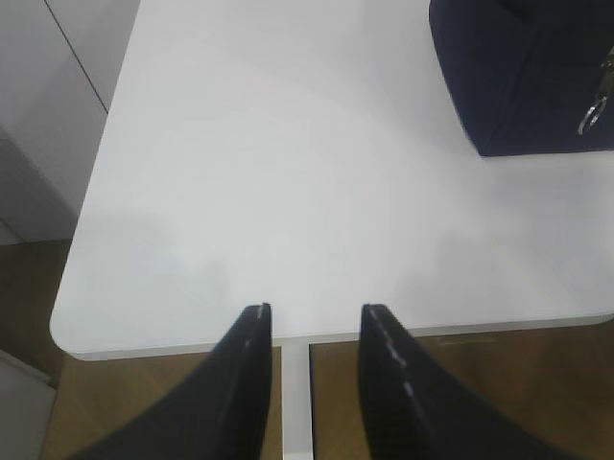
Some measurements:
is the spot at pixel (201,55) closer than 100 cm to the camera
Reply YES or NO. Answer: YES.
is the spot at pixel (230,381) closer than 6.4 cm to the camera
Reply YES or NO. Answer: NO.
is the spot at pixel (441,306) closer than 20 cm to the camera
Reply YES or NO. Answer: NO.
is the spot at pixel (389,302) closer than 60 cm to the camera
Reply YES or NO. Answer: YES.
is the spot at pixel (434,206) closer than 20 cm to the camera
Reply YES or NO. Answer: NO.
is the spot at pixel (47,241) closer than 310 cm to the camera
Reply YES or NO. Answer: YES.
